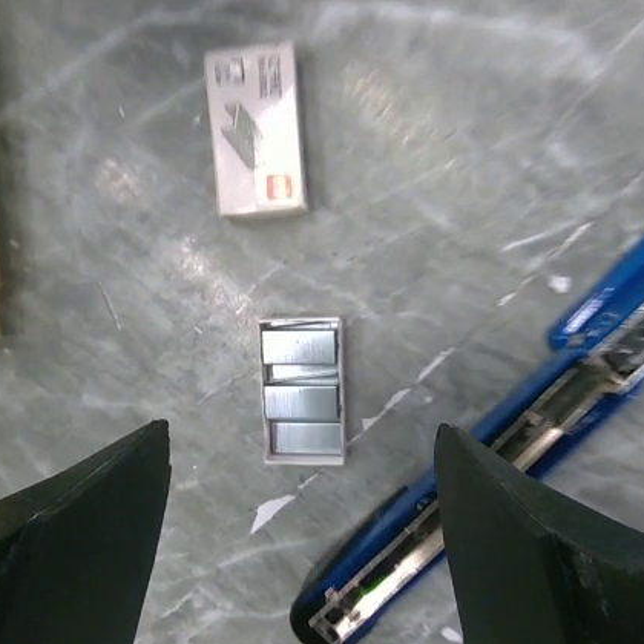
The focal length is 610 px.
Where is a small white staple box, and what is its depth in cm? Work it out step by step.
Pixel: (253, 95)
Edges: (248, 48), (262, 214)
Size in the image = √((262 - 248)² + (214 - 48)²) = 167 px
True size ≈ 5.5 cm
Depth = focal length · true size / size in the image = 610 · 5.5 / 167 = 20.1 cm
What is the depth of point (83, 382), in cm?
24.6
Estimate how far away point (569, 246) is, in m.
0.207
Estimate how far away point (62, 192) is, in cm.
23.4
